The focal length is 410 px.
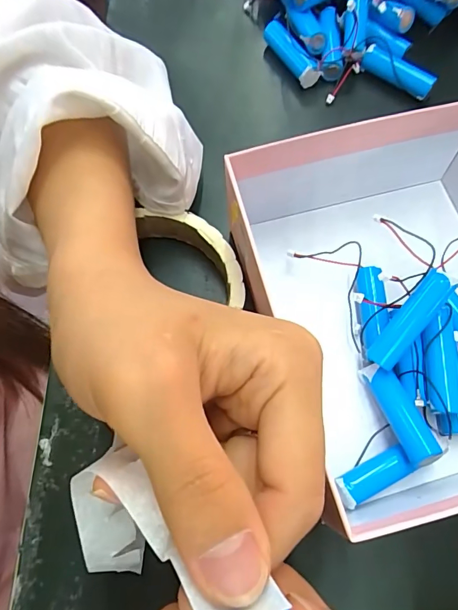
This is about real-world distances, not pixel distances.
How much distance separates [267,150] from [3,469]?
1.040 feet

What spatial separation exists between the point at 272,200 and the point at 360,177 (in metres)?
0.050

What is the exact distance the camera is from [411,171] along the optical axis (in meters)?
0.232

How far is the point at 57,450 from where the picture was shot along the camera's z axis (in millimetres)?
196

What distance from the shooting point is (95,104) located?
174 mm

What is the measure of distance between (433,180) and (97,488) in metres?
0.240

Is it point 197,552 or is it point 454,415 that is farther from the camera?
point 454,415

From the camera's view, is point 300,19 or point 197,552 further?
point 300,19

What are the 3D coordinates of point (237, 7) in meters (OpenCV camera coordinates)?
(0.008, -0.215, 0.317)

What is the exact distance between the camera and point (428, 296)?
176 millimetres

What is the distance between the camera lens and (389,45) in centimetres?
27.6

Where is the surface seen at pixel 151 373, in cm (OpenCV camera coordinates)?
(-1.7, 1.6, 9.2)

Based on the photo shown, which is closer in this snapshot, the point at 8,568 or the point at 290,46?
the point at 290,46

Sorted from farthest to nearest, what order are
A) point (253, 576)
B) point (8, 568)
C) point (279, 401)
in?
point (8, 568) → point (279, 401) → point (253, 576)

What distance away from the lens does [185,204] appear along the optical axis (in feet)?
0.724

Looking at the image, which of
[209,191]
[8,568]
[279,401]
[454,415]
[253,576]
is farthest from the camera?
[8,568]

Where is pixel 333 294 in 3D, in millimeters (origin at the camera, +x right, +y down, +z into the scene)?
(57, -5, 222)

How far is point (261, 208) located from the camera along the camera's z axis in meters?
0.229

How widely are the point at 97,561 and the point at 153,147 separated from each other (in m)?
0.166

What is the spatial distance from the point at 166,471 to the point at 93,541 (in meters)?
0.076

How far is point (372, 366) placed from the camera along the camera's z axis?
0.626ft

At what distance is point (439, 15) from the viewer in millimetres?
288
